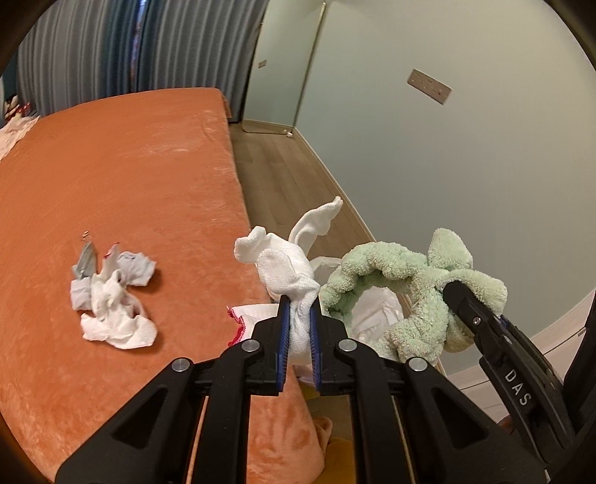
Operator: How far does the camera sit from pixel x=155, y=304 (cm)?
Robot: about 33cm
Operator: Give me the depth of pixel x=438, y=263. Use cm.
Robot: about 15cm
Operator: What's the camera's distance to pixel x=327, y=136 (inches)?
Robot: about 61in
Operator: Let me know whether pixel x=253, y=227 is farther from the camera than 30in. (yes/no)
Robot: yes
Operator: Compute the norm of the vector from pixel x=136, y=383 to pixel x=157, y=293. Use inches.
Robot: about 6in
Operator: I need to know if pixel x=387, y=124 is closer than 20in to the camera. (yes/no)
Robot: no
